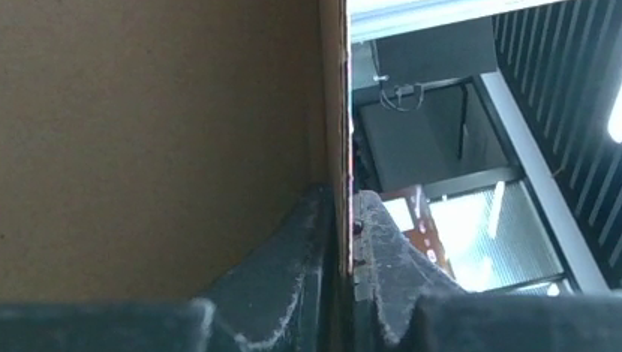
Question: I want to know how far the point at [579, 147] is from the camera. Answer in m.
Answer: Its depth is about 4.024 m.

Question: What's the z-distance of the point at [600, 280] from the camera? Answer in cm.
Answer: 397.7 cm from the camera.

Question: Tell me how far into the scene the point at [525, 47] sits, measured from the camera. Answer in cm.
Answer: Somewhere near 425.5 cm.

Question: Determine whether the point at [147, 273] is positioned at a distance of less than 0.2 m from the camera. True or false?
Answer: True

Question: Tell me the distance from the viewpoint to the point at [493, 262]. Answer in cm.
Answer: Maybe 420.2 cm.

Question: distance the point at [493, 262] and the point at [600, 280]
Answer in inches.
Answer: Around 25.7 in.

